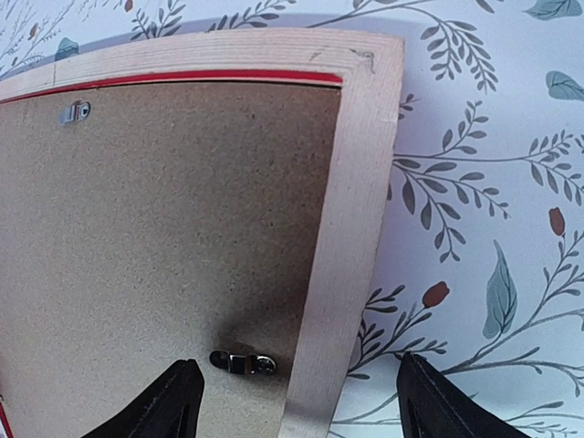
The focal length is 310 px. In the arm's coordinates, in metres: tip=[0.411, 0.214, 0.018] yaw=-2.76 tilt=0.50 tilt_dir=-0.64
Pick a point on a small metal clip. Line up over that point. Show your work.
Small metal clip: at (238, 364)
Going straight down, the gripper lands at: (297, 376)
Offset right in the image ~ -0.022 m
Offset up in the image ~ 0.001 m
Image right, in the arm's axes = (cos(yaw), sin(yaw)) = (cos(-2.76), sin(-2.76)) = (-0.928, -0.372)
Image up, in the arm's axes = (-sin(yaw), cos(yaw)) = (0.372, -0.928)
Move = offset right * image right + offset up * image up = -0.022 * (-0.928, -0.372) + 0.001 * (0.372, -0.928) = (0.021, 0.007) m
New position = tip + move = (0.411, 0.214) + (0.021, 0.007) = (0.432, 0.221) m
Length of the move = sqrt(0.021**2 + 0.007**2) = 0.022 m
Lined up before moving (within 0.02 m)? 0.022 >= 0.02, so no
